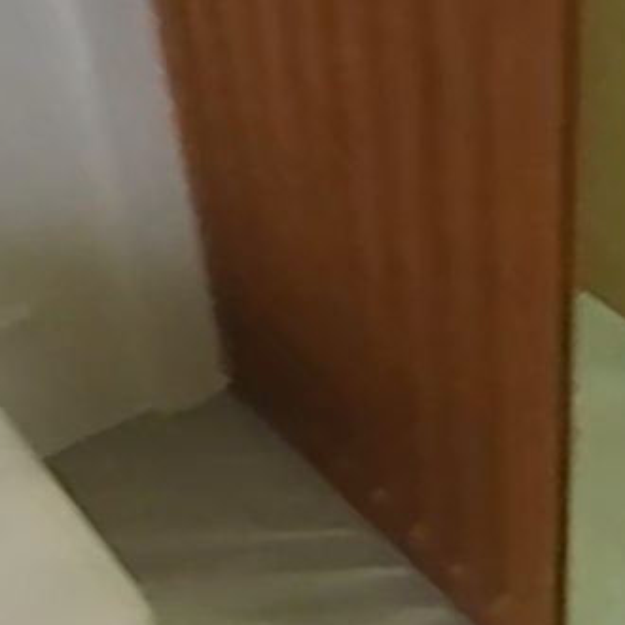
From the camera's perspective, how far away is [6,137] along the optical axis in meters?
2.205

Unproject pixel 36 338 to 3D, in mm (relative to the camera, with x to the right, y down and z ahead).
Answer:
(-501, 47, 2243)

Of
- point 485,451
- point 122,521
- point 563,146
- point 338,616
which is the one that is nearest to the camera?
point 563,146

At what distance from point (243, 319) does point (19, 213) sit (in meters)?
0.447

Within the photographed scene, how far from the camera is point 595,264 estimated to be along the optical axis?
2529 millimetres

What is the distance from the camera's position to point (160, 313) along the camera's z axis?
2.305 m

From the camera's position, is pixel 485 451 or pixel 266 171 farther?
pixel 266 171

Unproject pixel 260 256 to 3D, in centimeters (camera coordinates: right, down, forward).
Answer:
(-8.9, -9.5, 211.4)

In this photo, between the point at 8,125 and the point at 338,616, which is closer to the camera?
the point at 338,616

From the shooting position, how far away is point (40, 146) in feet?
7.322

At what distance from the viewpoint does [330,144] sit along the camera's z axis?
183.8 centimetres

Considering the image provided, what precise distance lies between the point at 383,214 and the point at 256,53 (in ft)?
1.023

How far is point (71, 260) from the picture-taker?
2.261 meters

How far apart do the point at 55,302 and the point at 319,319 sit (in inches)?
20.63

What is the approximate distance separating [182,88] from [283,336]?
453 mm

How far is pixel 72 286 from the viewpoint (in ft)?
7.449

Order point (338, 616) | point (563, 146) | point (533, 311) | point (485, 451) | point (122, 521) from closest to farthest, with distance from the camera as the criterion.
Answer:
point (563, 146) < point (533, 311) < point (485, 451) < point (338, 616) < point (122, 521)

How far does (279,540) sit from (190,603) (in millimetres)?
182

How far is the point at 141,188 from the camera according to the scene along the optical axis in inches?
89.97

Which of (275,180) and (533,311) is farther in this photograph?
(275,180)

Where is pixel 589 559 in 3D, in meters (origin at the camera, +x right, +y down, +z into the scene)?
(0.556, 0.496, 2.455)

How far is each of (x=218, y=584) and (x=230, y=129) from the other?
761 mm

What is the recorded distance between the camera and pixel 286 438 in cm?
221.8
